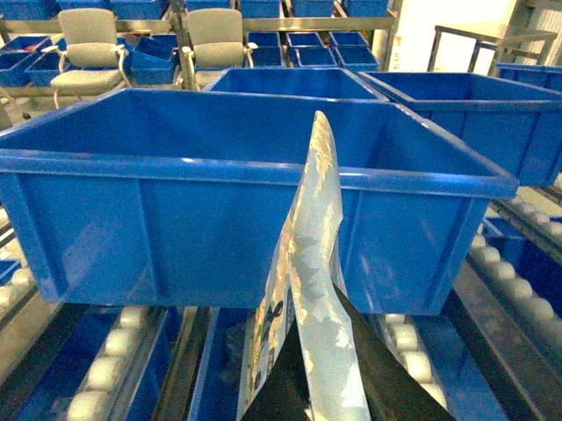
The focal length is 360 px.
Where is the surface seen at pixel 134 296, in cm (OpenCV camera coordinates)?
(-15.9, 8.3, 36.0)

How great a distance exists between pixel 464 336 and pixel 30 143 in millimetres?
496

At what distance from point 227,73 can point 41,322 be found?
732 millimetres

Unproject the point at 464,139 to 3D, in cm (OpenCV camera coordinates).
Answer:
(32.0, -14.1, 64.9)

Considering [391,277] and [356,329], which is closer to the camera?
[356,329]

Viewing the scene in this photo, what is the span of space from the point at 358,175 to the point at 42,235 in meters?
0.289

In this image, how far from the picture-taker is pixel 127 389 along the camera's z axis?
0.324 meters

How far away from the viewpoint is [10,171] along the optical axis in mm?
286

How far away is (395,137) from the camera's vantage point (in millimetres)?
565

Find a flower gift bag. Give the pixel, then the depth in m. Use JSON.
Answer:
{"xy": [308, 289], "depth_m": 0.078}

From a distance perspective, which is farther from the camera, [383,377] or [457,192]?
[457,192]

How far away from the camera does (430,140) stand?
1.466 ft

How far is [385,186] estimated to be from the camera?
0.961 ft

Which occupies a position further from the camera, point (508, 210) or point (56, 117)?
point (508, 210)

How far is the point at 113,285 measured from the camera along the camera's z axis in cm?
35.3

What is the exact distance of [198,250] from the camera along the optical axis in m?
0.333

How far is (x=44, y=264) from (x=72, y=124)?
0.624 feet

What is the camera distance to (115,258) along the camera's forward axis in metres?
0.338
